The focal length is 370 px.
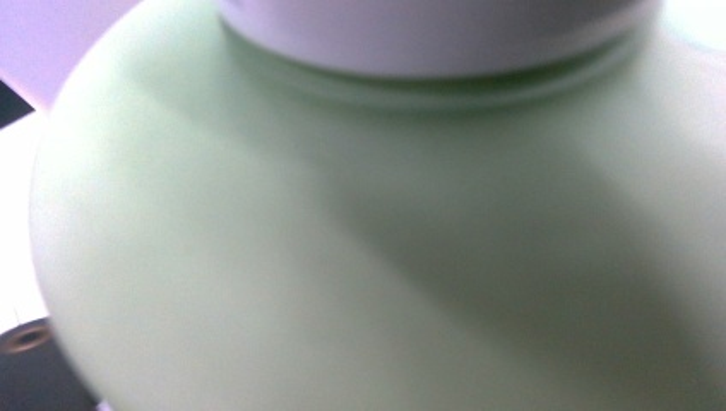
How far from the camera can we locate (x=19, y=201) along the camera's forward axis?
0.28m

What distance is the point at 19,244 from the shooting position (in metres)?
0.26

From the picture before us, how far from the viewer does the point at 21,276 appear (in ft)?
0.79

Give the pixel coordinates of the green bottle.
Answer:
[343, 257]

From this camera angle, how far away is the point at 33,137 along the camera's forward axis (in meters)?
0.32
